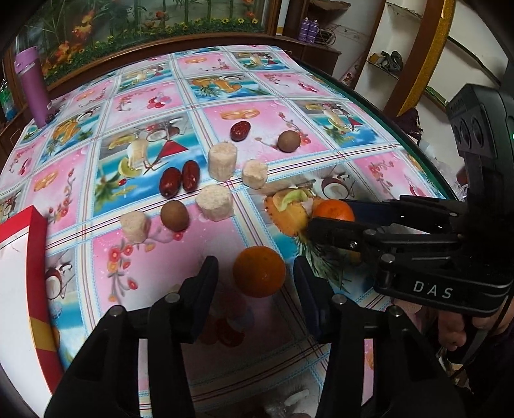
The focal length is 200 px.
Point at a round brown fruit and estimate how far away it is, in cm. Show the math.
Location: (173, 213)
Endpoints: (169, 200), (179, 231)
Apparent span = √((179 − 169)² + (231 − 200)²) = 33 px
Real span ≈ 2.2 cm
Depth = focal length × real span ÷ apparent span = 200 × 2.2 ÷ 33 = 13.3 cm
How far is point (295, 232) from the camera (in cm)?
14.9
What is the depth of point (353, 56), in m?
1.018
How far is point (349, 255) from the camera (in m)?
0.143
